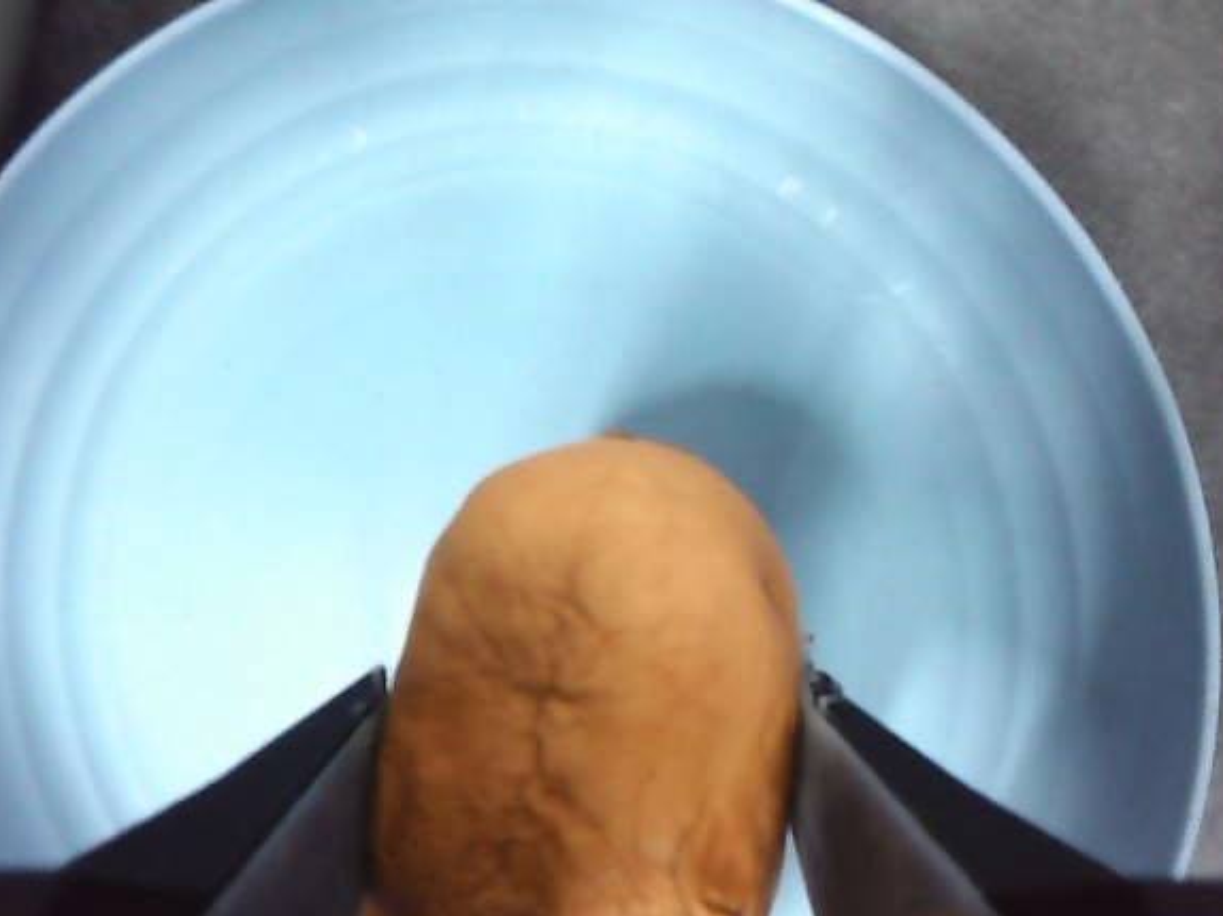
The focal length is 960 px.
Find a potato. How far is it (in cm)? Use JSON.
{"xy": [586, 755], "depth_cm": 9.9}
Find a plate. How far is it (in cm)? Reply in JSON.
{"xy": [337, 256], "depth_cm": 16.0}
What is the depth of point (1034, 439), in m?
0.141
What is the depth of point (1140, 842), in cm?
13.2
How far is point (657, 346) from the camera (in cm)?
15.5
